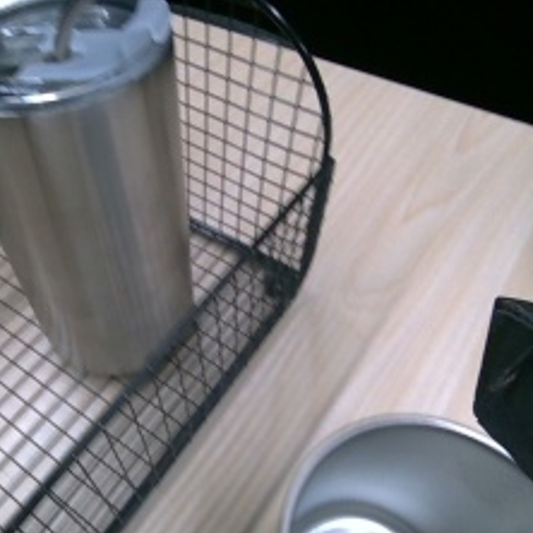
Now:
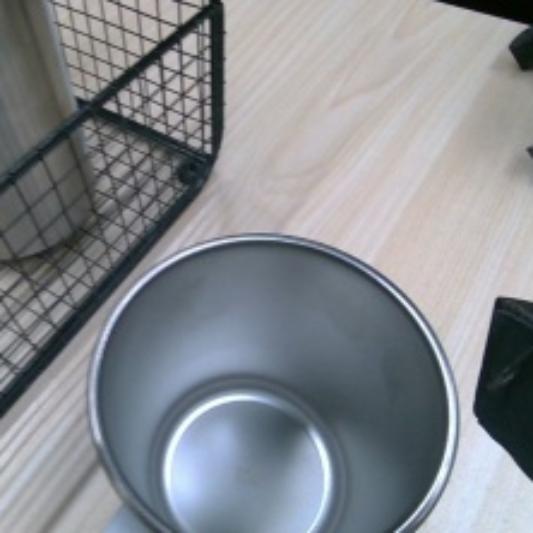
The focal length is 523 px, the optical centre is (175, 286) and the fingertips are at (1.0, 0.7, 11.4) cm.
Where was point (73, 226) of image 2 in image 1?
[173, 340]
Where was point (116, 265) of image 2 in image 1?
[214, 379]
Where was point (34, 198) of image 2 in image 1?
[144, 316]
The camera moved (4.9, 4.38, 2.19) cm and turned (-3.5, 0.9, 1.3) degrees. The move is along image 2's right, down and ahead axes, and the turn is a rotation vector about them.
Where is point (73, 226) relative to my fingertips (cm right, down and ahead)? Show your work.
Same point in image 1: (173, 340)
Lens distortion: small
Corrected for the turn = (173, 340) rotated by (3.5, -0.9, -1.3) degrees = (166, 308)
Disparity in x = 166 - 73 = 93 px
Pixels from centre = 166 - 175 = -9 px
Depth = (focal length * move right - pixels from centre * move ahead) / disparity = (523 * 4.9 - (-9) * 2.19) / 93 = (2562.7 - (-19.71)) / 93 = 2582.41 / 93 = 27.8 cm
Right of the camera = (x - centre x) * depth / focal length = (73 - 175) * 27.8 / 523 = -5.4 cm
Down from the camera = (y - centre y) * depth / focal length = (226 - 286) * 27.8 / 523 = -3.2 cm
From the fingertips = (right, down, depth) - fingertips = (-5.4, -3.2, 27.8) - (1.0, 0.7, 11.4) = (-6.4, -3.9, 16.4) cm
Between the fingers? no
